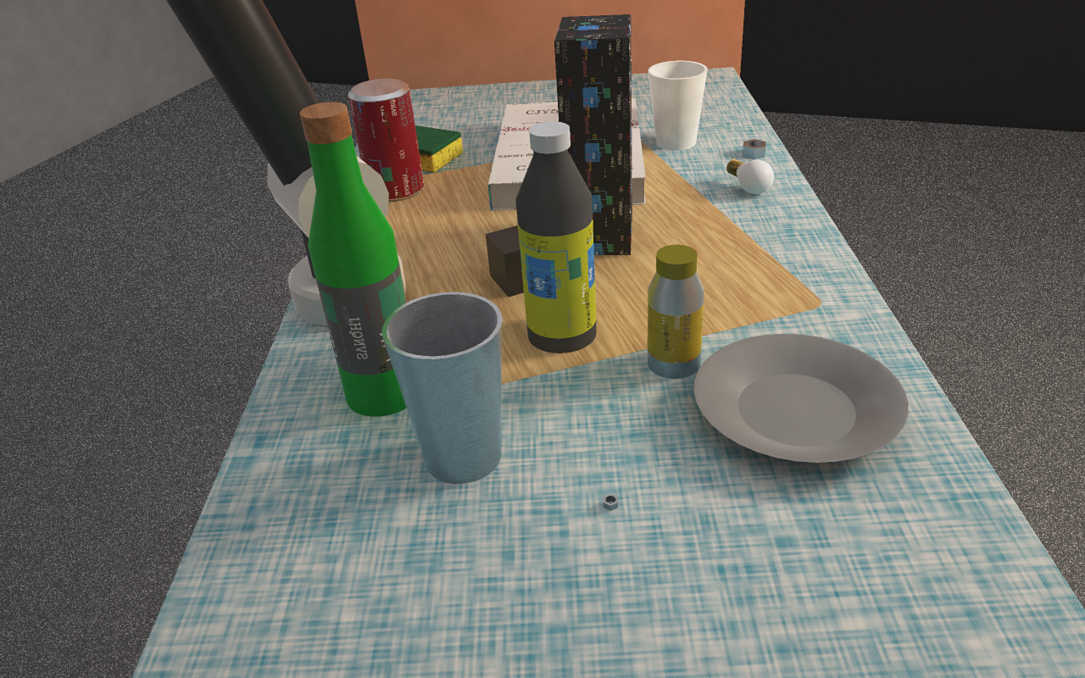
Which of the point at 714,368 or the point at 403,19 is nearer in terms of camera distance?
the point at 714,368

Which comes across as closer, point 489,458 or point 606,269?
point 489,458

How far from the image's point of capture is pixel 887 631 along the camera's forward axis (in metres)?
0.477

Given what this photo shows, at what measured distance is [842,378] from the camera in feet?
2.132

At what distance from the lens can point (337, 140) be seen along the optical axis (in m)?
0.554

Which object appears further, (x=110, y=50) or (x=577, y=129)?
(x=110, y=50)

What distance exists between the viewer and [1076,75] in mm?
2812

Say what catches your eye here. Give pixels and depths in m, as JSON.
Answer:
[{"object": "cup", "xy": [451, 383], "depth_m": 0.534}, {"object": "plate", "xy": [801, 397], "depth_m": 0.640}]

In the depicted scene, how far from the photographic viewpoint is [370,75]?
1.289 meters

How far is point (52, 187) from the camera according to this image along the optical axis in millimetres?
3081

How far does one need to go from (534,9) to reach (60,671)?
4.215 ft

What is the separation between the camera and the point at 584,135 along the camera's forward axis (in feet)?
2.545

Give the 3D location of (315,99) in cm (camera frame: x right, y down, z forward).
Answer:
(-18.2, -19.2, 69.1)

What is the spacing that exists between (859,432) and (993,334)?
63.82 inches

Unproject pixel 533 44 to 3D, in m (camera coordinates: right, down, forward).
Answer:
(-0.013, -0.433, 1.267)

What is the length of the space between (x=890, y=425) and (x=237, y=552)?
0.443m

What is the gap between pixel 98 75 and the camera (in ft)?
11.402

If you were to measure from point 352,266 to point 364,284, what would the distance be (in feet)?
0.053
